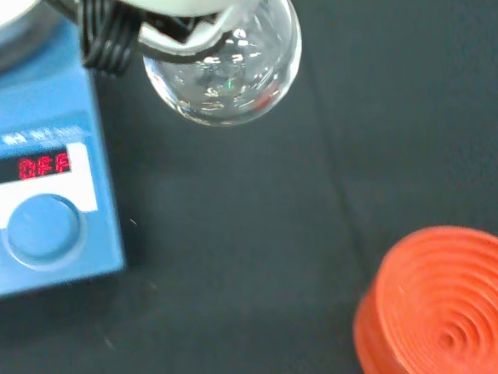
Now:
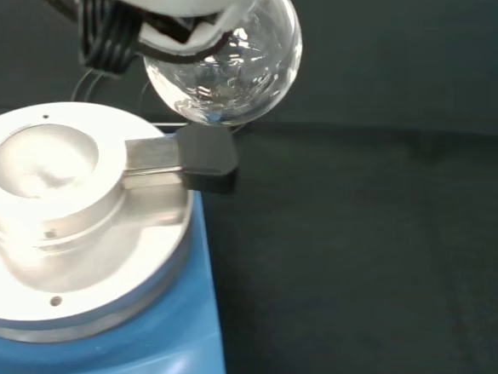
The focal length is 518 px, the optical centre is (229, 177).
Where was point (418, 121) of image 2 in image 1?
out of view
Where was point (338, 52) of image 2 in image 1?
out of view
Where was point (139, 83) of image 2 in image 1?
out of view
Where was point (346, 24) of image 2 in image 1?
out of view
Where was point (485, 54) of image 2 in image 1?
out of view
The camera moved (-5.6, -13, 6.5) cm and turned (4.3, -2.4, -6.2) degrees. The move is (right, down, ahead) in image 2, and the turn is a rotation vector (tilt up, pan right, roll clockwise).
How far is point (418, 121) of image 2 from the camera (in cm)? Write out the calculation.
Match in image 1: out of view, so can't triangulate
Depth by eye ≈ 47.6 cm
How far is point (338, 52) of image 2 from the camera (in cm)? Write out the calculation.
Match in image 1: out of view, so can't triangulate
Depth by eye ≈ 53.0 cm
